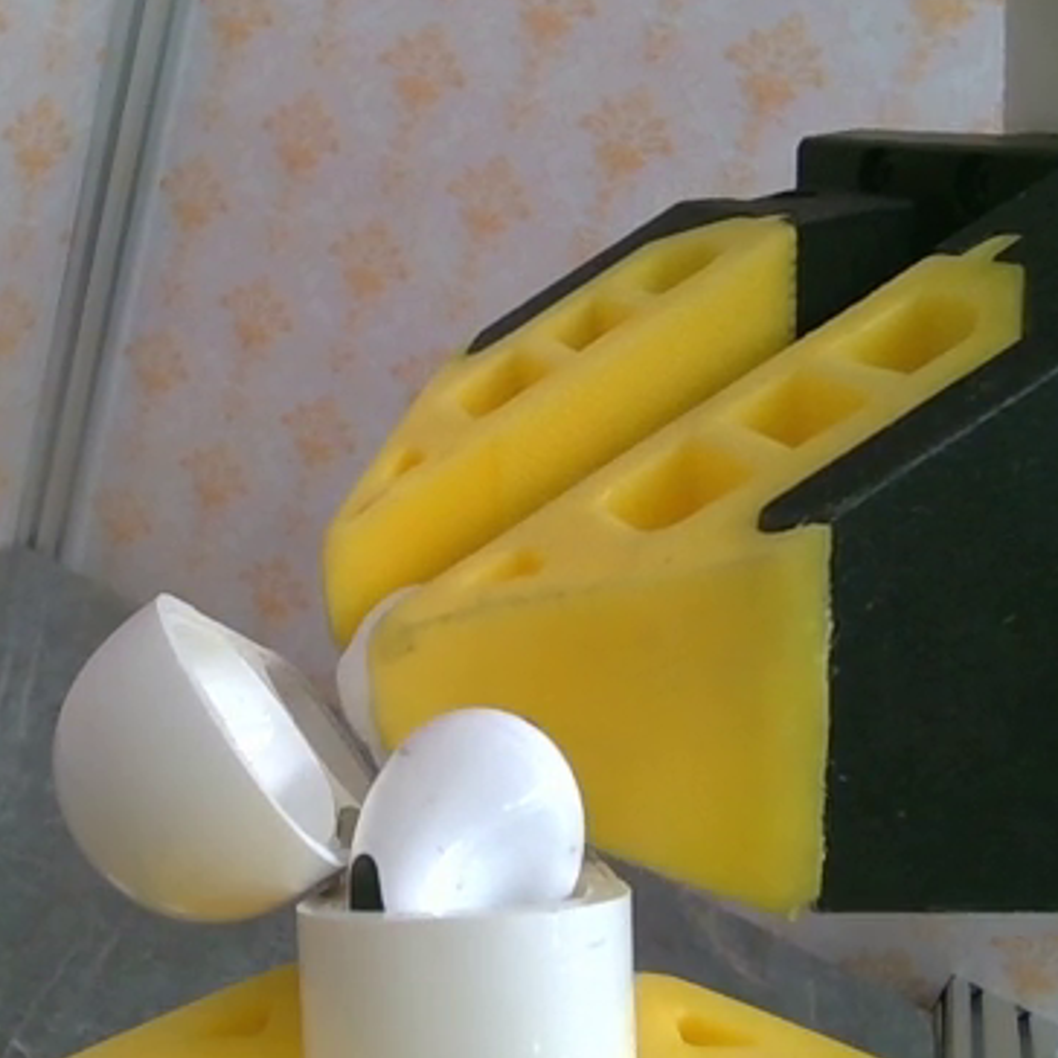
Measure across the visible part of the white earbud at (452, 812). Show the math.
Actual size ≈ 1.4 cm
Edges: (361, 812), (582, 812)
Size in pixels = 582 - 361 = 221 px
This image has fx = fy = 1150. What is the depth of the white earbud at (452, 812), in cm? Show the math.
Depth = focal length × actual size / size in pixels = 1150 × 1.4 / 221 = 7.3 cm
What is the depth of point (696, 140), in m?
0.668
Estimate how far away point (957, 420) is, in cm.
8.2
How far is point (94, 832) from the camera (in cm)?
6.9
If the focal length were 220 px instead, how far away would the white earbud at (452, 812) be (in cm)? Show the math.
Depth = focal length × actual size / size in pixels = 220 × 1.4 / 221 = 1.4 cm
